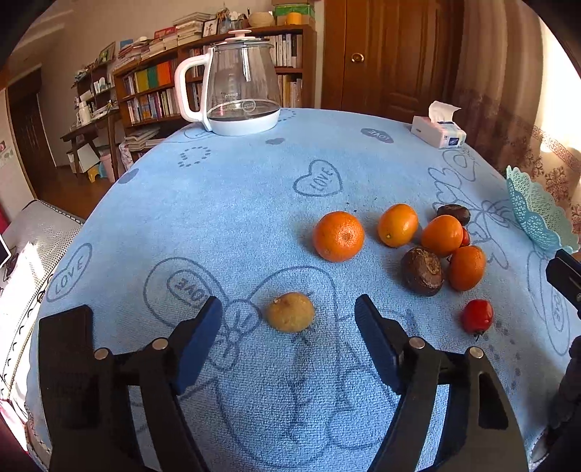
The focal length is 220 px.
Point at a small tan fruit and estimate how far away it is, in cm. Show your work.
Location: (291, 312)
Edge pixels: (269, 325), (311, 302)
Span in the image = √((311 - 269)² + (325 - 302)²) = 48 px
True span ≈ 2.9 cm
Depth = focal length × true span / span in the image = 220 × 2.9 / 48 = 13.3 cm
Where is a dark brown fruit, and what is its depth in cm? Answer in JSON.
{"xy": [422, 271], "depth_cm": 14.4}
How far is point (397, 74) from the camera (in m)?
0.932
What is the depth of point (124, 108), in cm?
129.1
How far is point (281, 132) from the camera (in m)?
0.365
